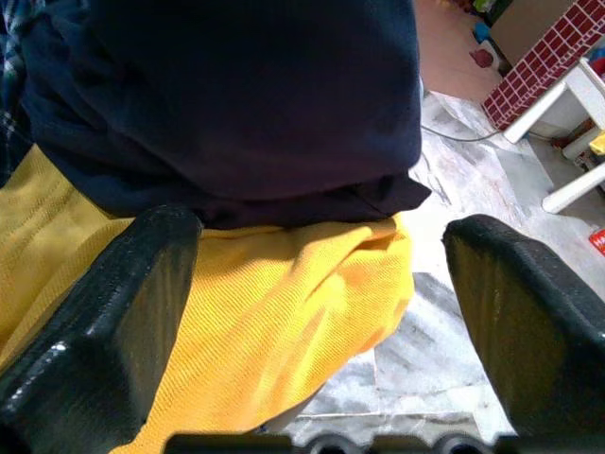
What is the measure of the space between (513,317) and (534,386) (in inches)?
0.47

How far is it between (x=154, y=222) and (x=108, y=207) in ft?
0.262

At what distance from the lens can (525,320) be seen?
69 millimetres

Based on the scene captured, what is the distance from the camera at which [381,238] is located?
0.679 feet

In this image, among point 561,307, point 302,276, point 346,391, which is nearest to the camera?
point 561,307

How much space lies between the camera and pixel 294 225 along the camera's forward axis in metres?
0.191

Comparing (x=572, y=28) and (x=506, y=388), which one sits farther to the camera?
(x=572, y=28)

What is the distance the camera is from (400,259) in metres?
0.209

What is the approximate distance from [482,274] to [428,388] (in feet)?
3.097

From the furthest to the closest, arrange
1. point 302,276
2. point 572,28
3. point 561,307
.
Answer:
point 572,28
point 302,276
point 561,307

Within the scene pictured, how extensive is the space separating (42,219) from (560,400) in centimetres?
17.5

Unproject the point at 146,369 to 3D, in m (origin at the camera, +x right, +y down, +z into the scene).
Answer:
(-0.029, 0.027, 0.073)

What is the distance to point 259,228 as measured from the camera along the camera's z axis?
0.614 feet

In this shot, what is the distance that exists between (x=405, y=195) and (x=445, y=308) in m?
0.943

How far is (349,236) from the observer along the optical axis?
7.80 inches

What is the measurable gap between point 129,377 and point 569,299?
7.3cm

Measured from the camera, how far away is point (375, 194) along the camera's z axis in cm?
19.5

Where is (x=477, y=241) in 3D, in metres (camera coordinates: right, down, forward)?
(0.039, 0.004, 0.086)

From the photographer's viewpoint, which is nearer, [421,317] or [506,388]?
[506,388]

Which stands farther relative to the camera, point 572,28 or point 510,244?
point 572,28

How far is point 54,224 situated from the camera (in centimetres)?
15.4

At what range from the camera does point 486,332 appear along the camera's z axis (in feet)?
0.276

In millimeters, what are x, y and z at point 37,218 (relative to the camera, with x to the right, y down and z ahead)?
(-105, -3, 154)
